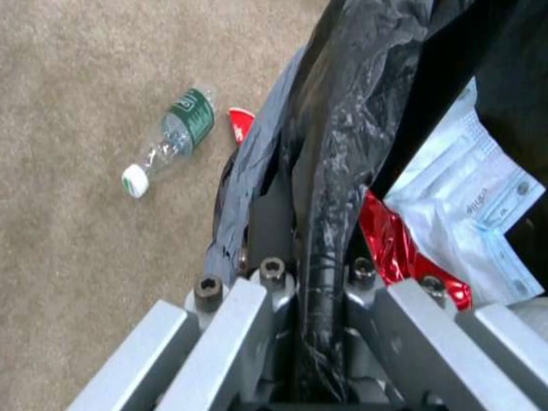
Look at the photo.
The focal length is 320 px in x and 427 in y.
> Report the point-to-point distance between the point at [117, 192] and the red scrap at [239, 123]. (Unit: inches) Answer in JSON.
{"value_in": 8.7}
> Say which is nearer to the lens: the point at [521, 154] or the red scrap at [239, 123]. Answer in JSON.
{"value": "point at [521, 154]"}
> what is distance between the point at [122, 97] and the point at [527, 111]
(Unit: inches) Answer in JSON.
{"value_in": 19.1}
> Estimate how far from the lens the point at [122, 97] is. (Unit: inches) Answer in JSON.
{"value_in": 18.9}
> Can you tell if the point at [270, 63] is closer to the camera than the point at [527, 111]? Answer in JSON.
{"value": false}
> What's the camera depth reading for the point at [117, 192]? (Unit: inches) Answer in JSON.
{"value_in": 17.2}
